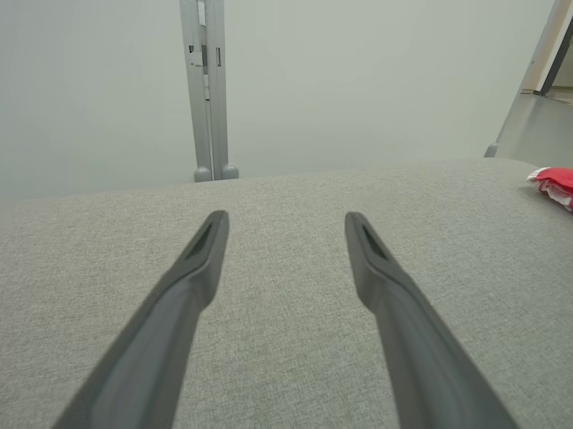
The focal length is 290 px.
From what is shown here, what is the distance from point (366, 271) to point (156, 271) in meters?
0.204

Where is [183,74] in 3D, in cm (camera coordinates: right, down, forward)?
(-21.2, -29.0, 58.3)

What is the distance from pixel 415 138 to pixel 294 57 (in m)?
0.472

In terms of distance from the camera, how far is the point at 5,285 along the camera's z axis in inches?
8.53

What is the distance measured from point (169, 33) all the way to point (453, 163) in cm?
58.1

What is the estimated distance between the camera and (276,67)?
2.085 ft

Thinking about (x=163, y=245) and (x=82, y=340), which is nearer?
(x=82, y=340)

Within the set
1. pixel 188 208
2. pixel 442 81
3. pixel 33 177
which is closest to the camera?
pixel 188 208

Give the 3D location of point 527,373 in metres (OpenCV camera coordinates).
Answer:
(0.161, 0.107, 0.194)

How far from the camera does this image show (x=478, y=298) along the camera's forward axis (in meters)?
0.242

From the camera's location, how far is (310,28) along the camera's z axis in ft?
2.019

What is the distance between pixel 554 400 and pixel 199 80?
680mm

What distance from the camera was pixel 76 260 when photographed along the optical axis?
0.796 ft

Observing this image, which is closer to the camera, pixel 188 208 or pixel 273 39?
pixel 188 208

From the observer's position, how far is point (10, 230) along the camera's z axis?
275 millimetres

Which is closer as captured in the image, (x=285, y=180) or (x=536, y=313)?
(x=536, y=313)

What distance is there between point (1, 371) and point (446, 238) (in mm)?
373

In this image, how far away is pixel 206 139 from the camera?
2.211ft

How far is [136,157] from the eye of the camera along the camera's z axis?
637mm

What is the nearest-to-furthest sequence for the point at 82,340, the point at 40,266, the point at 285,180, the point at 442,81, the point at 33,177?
the point at 82,340
the point at 40,266
the point at 285,180
the point at 33,177
the point at 442,81

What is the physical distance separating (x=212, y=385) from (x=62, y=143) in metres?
0.623

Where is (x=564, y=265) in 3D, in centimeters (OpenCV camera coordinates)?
(27.7, 5.1, 28.8)

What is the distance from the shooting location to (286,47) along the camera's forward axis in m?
0.620
